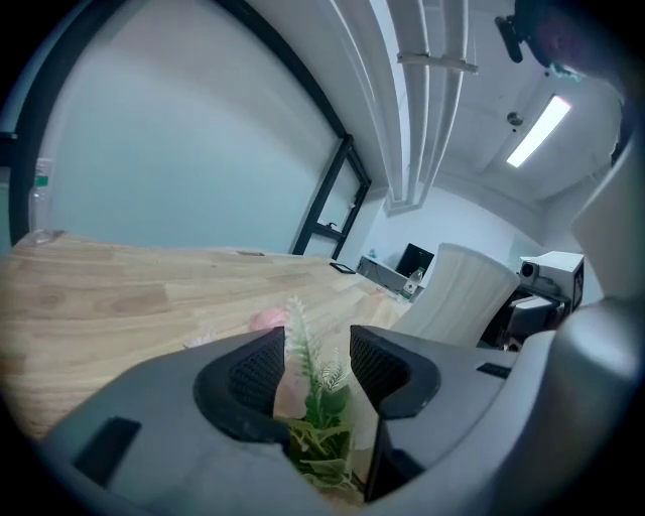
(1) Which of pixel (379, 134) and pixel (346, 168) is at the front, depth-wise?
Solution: Pixel (379, 134)
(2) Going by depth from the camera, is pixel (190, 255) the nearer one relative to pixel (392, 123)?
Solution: Yes
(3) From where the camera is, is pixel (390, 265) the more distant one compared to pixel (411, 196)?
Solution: Yes
